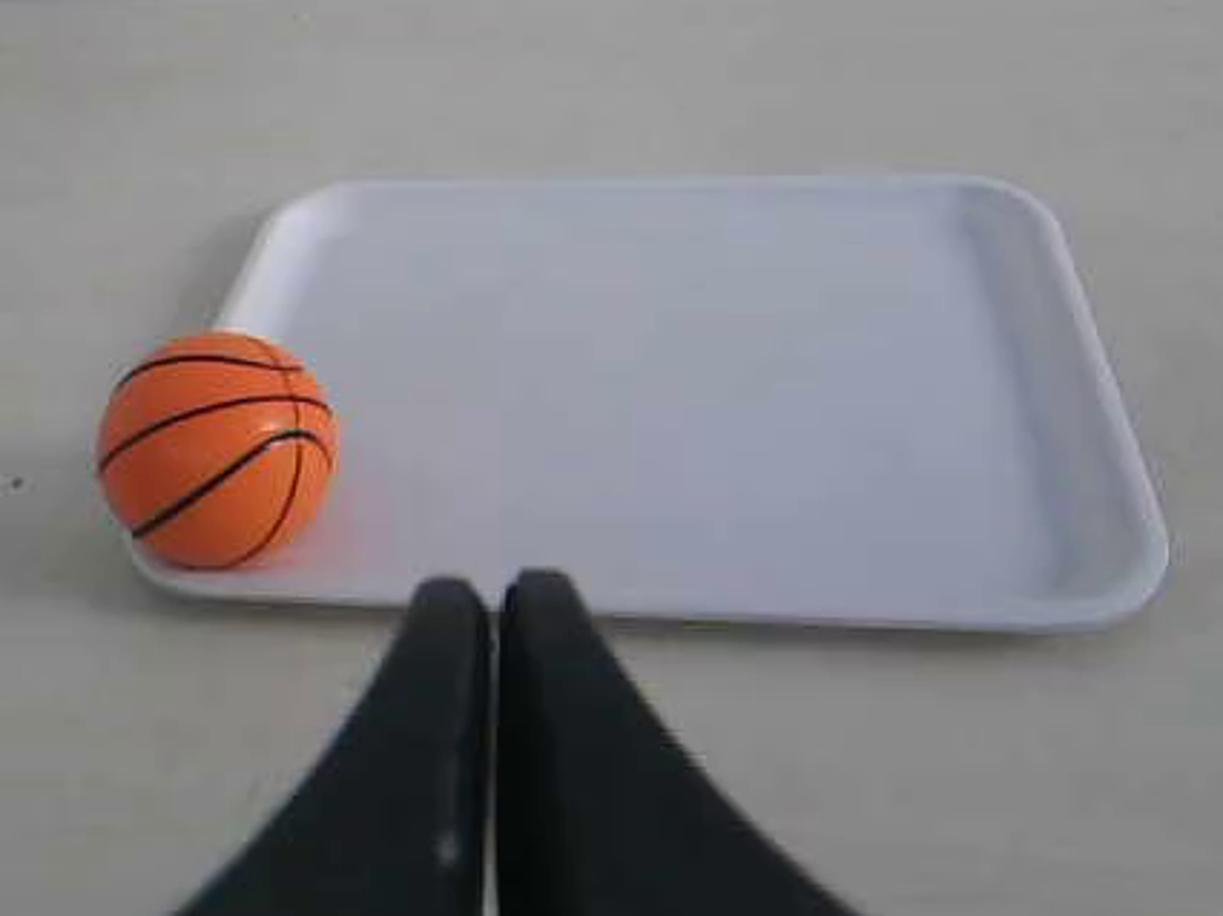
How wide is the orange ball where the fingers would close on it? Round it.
6cm.
